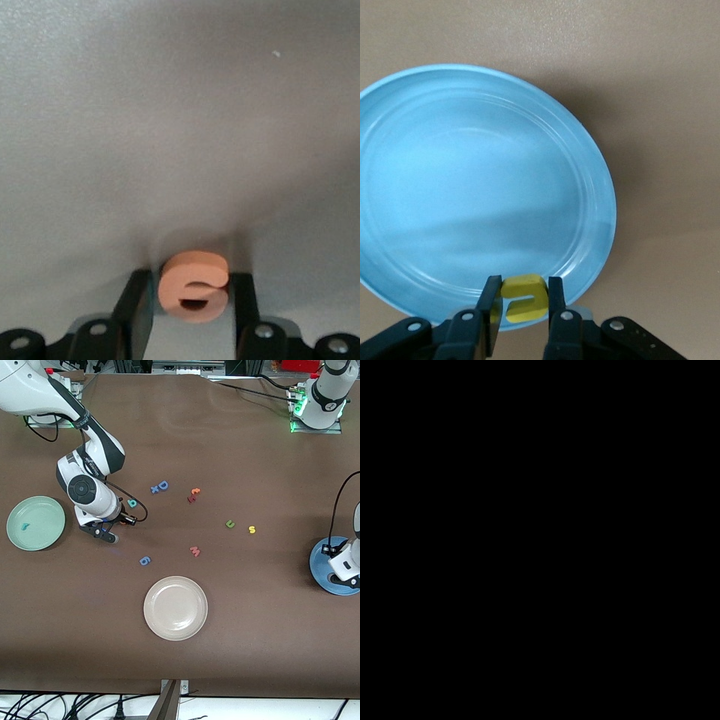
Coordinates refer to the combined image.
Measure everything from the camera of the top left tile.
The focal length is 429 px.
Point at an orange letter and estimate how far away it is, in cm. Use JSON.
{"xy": [194, 287], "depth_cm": 14.7}
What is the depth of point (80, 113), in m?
0.137
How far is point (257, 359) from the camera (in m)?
0.103
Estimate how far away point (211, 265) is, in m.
0.146
